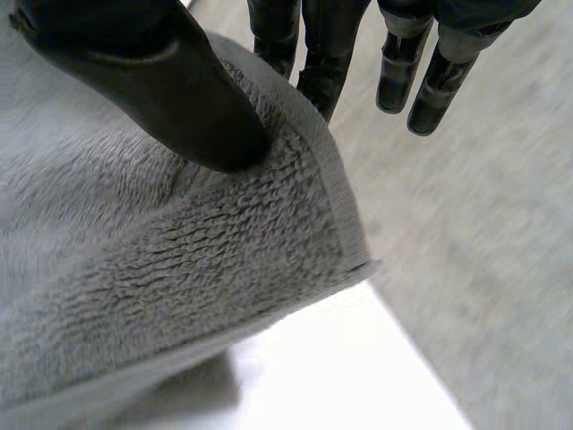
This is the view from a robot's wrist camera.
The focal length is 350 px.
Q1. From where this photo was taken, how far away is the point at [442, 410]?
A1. I'd say 53.4 cm.

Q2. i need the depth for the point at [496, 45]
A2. The point at [496, 45] sits about 55.8 cm away.

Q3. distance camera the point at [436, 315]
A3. 59.7 cm or so.

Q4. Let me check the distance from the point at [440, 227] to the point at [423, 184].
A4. Roughly 8.1 cm in a straight line.

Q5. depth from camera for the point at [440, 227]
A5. Around 59.7 cm.

